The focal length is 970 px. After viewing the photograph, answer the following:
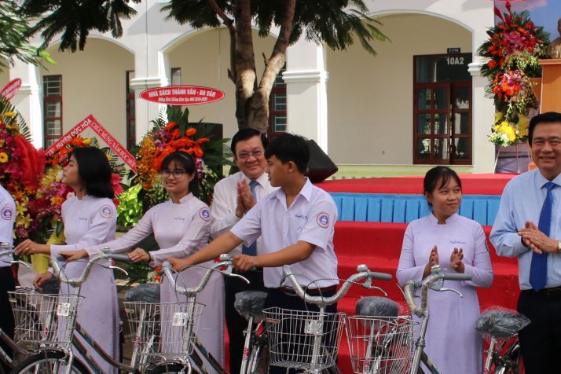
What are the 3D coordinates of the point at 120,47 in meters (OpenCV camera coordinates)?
(-3.84, -3.39, 24.47)

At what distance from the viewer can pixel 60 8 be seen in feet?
29.9

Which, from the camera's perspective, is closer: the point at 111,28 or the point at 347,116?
the point at 111,28

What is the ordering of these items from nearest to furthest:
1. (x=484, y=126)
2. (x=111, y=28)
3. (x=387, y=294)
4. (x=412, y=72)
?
1. (x=387, y=294)
2. (x=111, y=28)
3. (x=484, y=126)
4. (x=412, y=72)

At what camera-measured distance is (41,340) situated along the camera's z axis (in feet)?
16.0

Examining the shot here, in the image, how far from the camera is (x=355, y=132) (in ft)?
69.7

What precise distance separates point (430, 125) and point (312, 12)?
35.4 ft

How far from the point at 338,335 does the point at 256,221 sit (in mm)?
1042

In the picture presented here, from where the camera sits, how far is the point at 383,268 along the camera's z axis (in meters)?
7.30

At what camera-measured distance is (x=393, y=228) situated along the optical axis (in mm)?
7323

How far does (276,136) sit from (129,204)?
952 cm

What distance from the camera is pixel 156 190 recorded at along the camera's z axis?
891cm

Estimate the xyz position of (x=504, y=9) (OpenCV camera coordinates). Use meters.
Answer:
(2.88, -2.29, 12.34)

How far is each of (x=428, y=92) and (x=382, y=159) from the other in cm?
174

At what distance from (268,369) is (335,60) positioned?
663 inches

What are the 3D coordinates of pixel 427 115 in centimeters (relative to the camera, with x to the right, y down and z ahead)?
(311, -153, 2047)

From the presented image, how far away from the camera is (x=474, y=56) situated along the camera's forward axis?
17.4 m

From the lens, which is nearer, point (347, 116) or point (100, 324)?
point (100, 324)

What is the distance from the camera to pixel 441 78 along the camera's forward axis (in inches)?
801

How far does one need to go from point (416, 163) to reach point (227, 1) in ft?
37.0

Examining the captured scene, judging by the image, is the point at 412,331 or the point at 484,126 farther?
the point at 484,126

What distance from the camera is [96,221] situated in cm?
571

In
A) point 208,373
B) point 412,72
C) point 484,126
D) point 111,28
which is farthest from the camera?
point 412,72
